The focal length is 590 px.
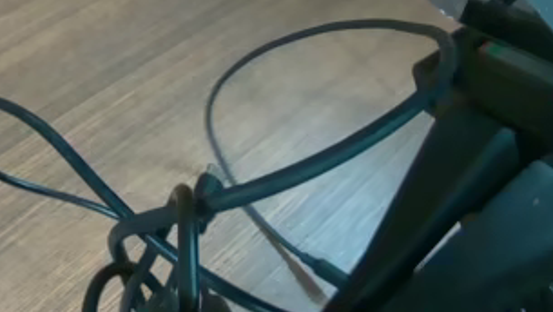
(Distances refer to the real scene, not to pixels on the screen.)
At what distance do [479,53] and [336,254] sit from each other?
0.894ft

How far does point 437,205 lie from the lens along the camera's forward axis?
13.9 cm

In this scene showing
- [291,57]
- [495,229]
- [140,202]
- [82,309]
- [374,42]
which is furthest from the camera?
[374,42]

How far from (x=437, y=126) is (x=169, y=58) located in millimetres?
320

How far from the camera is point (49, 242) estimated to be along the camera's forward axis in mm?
344

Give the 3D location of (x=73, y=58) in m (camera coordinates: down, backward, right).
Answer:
(-0.070, -0.408, -0.148)

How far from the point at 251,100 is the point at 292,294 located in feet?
0.480

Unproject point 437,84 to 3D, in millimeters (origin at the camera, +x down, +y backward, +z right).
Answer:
(-19, -156, 40)

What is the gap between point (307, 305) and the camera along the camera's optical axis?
388 mm

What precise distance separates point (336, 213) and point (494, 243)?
0.298 metres

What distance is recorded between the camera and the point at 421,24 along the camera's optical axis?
0.552 metres

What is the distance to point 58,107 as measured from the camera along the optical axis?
1.267 ft

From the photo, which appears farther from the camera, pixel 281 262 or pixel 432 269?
pixel 281 262

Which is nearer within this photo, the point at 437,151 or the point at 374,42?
the point at 437,151

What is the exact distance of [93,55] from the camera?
41.5 cm

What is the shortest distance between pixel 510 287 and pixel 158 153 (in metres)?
0.299

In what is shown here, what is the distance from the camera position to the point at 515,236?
129 millimetres

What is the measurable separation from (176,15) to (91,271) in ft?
0.712

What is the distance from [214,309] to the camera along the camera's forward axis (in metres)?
0.086

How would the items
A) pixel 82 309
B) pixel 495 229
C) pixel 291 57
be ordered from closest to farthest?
pixel 495 229 < pixel 82 309 < pixel 291 57

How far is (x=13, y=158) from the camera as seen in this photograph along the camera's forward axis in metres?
0.359

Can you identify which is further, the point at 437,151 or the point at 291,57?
the point at 291,57

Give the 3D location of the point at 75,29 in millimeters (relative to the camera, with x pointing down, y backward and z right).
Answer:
(-94, -420, -151)
